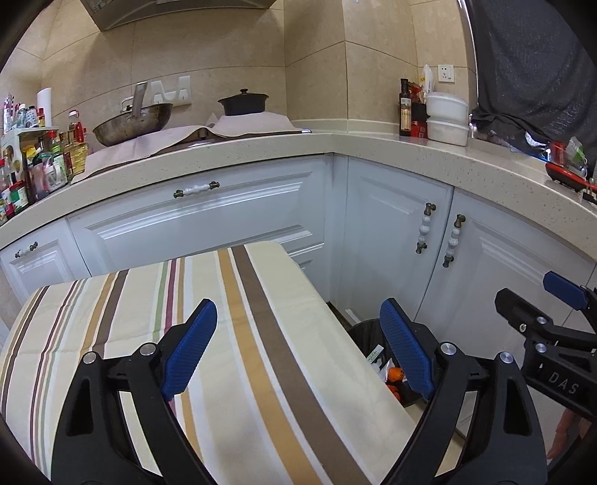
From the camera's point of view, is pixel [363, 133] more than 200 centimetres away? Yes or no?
No

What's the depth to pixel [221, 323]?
30.8 centimetres

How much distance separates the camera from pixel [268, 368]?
24.5 centimetres

